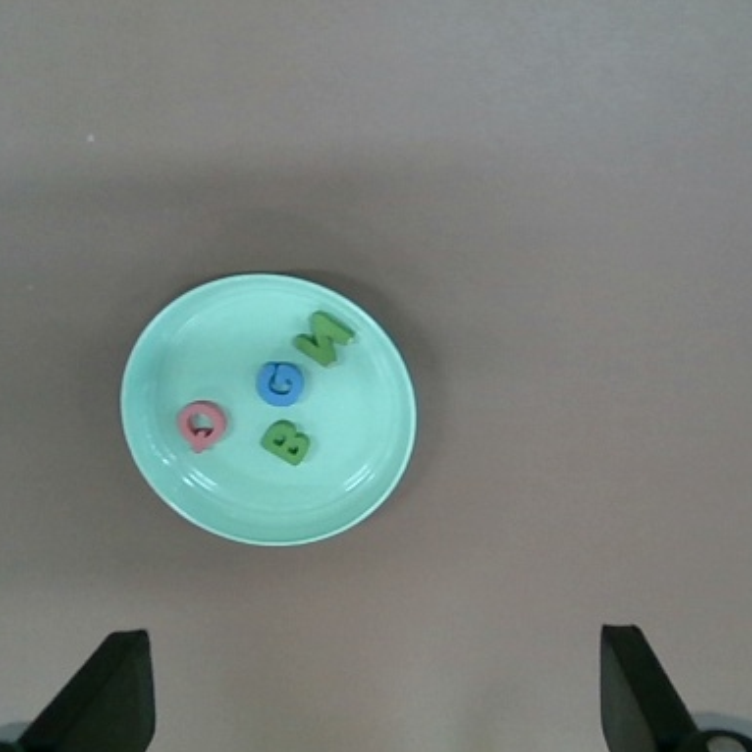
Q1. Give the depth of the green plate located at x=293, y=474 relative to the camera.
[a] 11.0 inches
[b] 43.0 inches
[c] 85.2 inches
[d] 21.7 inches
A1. d

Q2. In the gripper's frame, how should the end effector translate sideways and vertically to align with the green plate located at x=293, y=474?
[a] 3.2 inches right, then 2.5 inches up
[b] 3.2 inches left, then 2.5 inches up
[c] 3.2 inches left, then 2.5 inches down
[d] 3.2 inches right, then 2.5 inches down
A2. c

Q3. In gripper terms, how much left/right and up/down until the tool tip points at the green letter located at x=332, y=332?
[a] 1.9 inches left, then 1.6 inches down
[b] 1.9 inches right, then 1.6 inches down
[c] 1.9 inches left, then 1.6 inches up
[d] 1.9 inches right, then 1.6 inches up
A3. c

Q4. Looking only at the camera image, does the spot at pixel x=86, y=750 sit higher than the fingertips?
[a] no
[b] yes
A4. a

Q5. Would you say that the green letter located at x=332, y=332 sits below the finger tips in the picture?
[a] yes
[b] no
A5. b

